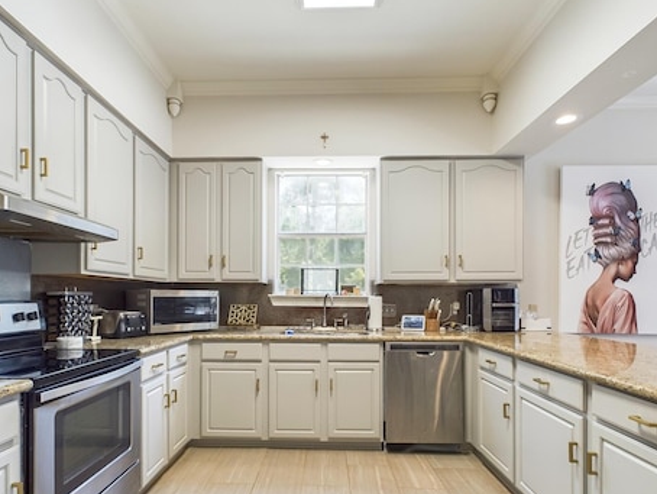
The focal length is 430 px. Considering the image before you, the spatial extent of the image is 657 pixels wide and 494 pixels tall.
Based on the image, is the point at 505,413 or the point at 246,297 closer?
the point at 505,413

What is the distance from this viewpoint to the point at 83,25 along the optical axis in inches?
89.1

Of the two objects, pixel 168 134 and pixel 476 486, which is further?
pixel 168 134

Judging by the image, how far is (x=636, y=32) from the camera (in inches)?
74.5

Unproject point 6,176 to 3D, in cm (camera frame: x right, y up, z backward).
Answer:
(-132, 29, -173)

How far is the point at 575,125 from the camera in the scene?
2882mm

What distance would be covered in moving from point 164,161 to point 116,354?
1879mm

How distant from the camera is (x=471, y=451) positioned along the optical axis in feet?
9.90

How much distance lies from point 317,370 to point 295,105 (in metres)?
2.11

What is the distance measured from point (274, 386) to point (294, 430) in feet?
1.18

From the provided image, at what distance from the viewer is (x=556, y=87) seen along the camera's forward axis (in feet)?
8.38

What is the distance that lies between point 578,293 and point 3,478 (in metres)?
3.86

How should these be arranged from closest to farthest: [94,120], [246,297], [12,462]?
[12,462] < [94,120] < [246,297]

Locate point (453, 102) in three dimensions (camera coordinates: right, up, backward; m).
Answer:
(0.98, 1.13, -3.53)

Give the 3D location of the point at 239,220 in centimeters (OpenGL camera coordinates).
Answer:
(-73, 20, -348)

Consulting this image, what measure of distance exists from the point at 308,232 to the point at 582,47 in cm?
235

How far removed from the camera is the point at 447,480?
8.43ft

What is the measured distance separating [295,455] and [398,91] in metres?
2.88

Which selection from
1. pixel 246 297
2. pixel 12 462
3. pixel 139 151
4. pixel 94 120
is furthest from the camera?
pixel 246 297

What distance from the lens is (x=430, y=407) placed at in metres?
3.02

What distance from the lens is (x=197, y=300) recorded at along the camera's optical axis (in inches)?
129

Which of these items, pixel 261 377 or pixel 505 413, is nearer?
pixel 505 413

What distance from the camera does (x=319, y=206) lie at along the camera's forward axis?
3.96 meters
